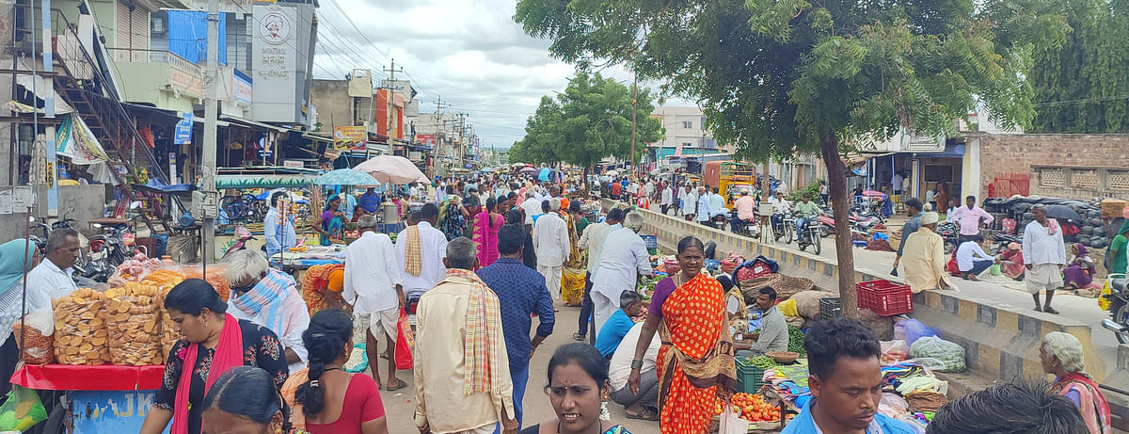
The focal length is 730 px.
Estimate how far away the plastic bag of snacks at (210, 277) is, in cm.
537.9
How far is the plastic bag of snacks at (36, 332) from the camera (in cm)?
464.1
